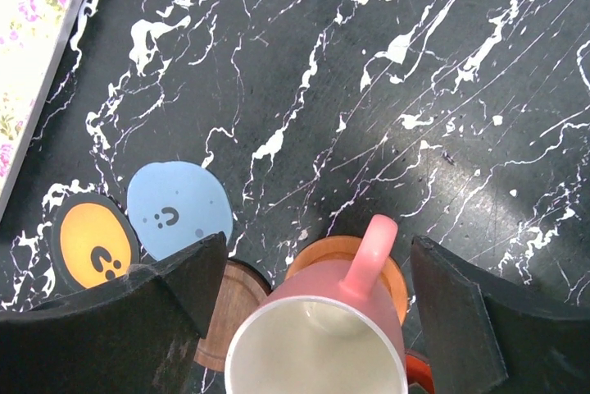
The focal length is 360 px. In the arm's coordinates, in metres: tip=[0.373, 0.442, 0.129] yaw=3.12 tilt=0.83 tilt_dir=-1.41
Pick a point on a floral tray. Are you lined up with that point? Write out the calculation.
Floral tray: at (28, 24)
Going straight down, the gripper lands at: (351, 215)
Offset right in the picture ≈ -0.250 m
Offset up in the picture ≈ 0.149 m
Picture right, in the arm's axes = (cos(yaw), sin(yaw)) = (cos(3.12), sin(3.12)) = (-1.000, 0.022)
Picture up, in the arm's axes = (-sin(yaw), cos(yaw)) = (-0.022, -1.000)
Move = offset right × picture right + offset up × picture up = -0.250 × (-1.000, 0.022) + 0.149 × (-0.022, -1.000) = (0.247, -0.154) m
Goal = tip + move = (0.373, 0.442) + (0.247, -0.154) = (0.620, 0.288) m
Distance to move = √(0.247² + (-0.154)²) = 0.291 m
Lined up (within 0.02 m)? 0.291 ≥ 0.02, so no
